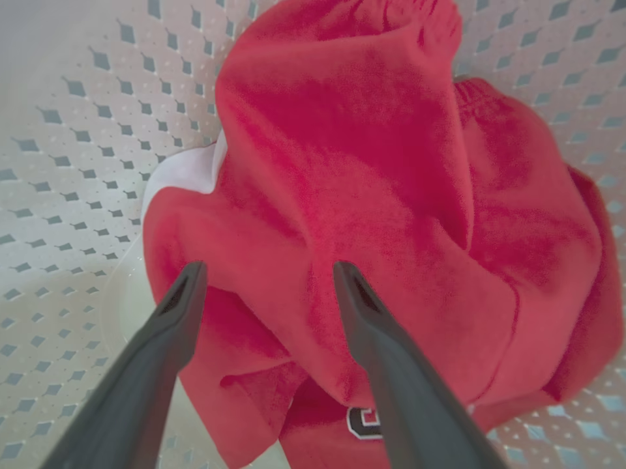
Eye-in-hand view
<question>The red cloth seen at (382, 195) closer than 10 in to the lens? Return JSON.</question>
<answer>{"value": true}</answer>
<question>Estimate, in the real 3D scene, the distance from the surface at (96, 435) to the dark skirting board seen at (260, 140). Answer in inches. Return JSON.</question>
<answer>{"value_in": null}</answer>
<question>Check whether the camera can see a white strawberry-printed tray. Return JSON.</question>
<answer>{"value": false}</answer>
